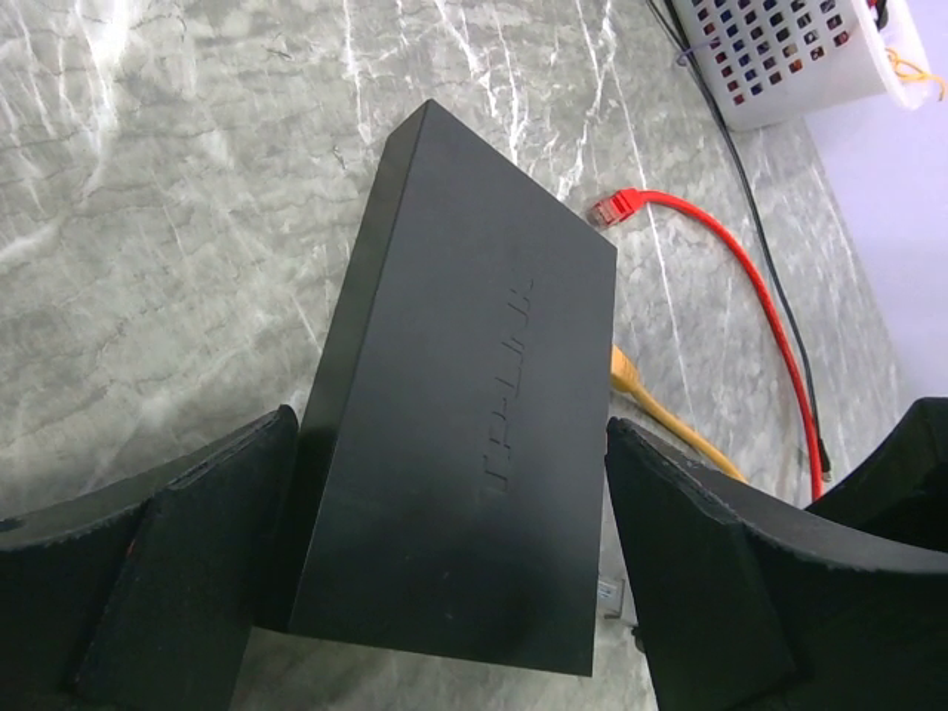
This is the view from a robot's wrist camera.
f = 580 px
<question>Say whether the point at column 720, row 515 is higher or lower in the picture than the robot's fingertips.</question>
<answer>The point at column 720, row 515 is lower in the picture.</answer>
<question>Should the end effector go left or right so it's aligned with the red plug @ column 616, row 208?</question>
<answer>right</answer>
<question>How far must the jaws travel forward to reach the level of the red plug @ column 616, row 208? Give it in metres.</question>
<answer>It's 0.152 m.</answer>
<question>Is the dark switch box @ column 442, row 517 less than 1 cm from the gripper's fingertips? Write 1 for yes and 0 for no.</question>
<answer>0</answer>
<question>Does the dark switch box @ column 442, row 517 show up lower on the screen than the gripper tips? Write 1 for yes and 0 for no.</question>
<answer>1.</answer>
